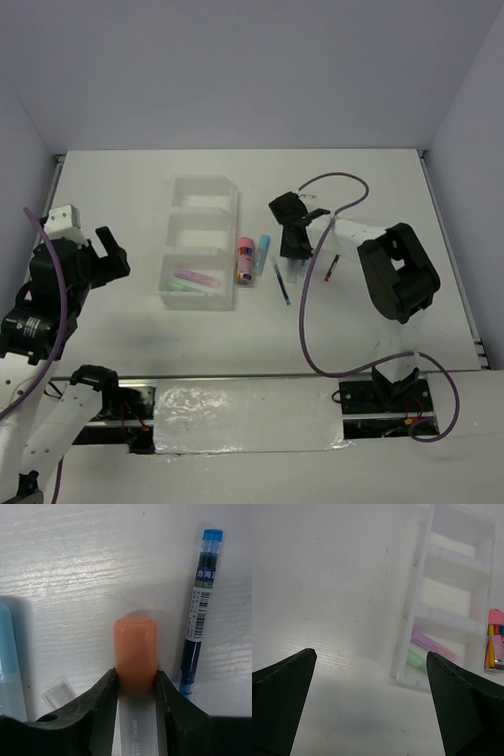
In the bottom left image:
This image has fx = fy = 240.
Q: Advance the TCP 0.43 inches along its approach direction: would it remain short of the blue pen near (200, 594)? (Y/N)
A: Y.
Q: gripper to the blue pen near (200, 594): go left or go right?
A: Right, judging by the image.
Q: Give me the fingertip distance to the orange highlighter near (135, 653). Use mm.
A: 25 millimeters, roughly.
